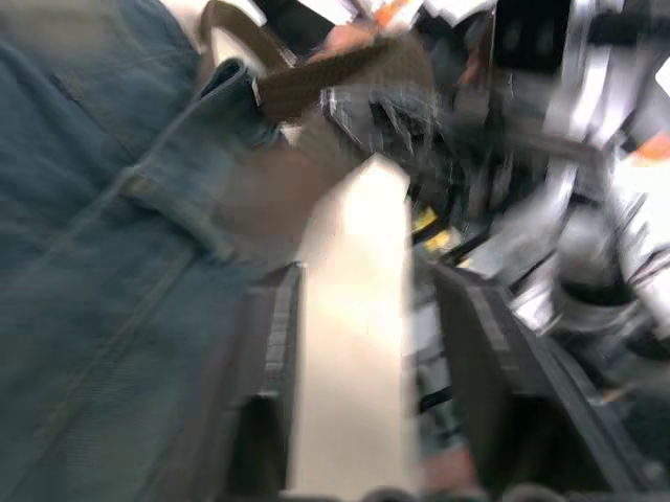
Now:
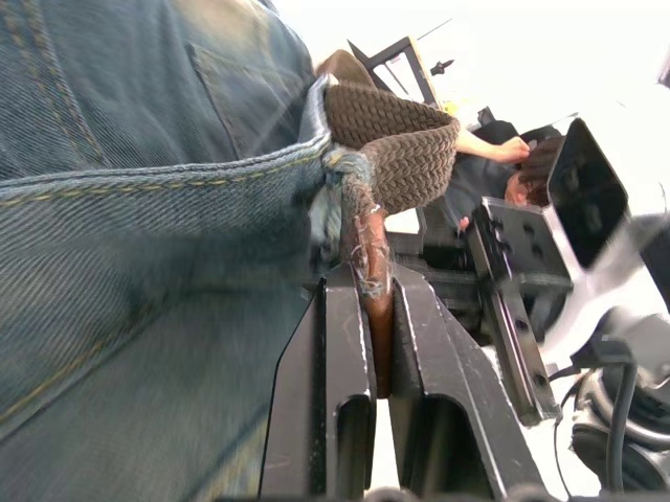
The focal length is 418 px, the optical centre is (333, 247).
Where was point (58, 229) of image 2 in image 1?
out of view
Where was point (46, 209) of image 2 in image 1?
out of view
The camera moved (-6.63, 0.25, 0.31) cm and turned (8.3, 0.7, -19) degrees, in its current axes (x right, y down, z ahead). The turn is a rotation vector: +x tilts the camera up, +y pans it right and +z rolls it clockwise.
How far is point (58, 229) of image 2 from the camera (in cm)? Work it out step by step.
Same point in image 1: out of view, so can't triangulate
Estimated depth ~ 9.5 cm
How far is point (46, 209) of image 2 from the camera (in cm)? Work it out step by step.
Same point in image 1: out of view, so can't triangulate
Estimated depth ~ 8.9 cm
